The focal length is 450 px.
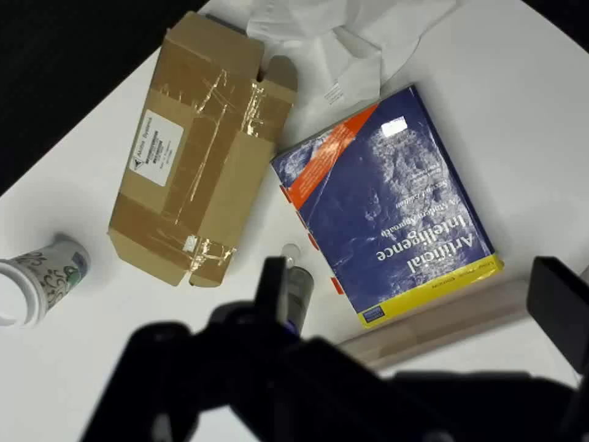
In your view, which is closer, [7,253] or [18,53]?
[7,253]

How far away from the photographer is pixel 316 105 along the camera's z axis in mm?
520

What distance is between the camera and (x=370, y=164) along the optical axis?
1.641 ft

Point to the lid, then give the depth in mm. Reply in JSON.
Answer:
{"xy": [1, 294], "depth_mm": 532}

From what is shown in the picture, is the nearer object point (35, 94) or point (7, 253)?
point (7, 253)

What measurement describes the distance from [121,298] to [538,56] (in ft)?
1.997

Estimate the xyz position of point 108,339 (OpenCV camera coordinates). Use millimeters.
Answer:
(-271, 175, 678)

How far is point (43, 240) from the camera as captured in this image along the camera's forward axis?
64.4cm

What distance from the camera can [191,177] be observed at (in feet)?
1.715

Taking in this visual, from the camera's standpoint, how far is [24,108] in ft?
4.682

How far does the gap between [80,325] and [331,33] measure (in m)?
0.537

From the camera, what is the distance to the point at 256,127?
1.612 ft

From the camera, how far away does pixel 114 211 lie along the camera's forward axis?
1.838 feet

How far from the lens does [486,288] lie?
0.552 meters

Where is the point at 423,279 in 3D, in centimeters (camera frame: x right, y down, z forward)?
(15.3, 7.0, 52.6)

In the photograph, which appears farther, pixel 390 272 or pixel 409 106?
pixel 390 272

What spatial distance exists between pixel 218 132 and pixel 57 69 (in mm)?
1121

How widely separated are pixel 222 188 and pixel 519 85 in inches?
13.73
